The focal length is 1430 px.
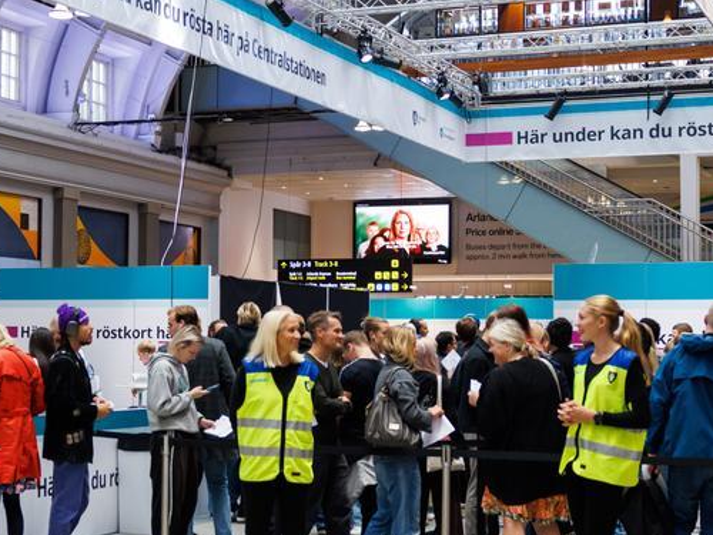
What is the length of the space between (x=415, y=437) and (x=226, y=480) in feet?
7.55

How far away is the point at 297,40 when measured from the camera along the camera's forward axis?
41.3 ft

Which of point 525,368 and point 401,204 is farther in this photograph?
point 401,204

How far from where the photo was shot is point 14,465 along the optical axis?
308 inches

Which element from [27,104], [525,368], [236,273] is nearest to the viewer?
[525,368]

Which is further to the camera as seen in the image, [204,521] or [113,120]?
[113,120]

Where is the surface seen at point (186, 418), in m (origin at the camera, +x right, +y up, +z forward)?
(-1.00, -0.89, 8.35)

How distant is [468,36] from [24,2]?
946 centimetres

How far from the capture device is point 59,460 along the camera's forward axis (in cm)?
821

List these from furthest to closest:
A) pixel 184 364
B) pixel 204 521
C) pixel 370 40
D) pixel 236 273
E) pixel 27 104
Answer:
1. pixel 236 273
2. pixel 27 104
3. pixel 370 40
4. pixel 204 521
5. pixel 184 364

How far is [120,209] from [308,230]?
359 inches

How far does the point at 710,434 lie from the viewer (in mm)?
7576

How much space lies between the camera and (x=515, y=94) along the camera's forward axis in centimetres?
1859

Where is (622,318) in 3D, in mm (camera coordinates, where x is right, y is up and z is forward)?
(1217, -237, 6781)

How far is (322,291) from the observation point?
1970 cm

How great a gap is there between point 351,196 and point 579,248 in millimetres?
11483

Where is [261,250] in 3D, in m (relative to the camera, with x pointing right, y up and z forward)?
(-2.27, 0.41, 34.15)

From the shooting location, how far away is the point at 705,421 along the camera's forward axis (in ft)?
24.9

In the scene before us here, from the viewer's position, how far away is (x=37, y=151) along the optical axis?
25.5 meters

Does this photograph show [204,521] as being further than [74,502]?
Yes

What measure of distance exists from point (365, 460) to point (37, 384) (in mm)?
2079

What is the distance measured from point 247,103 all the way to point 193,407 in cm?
2334

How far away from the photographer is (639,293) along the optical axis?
15.8m
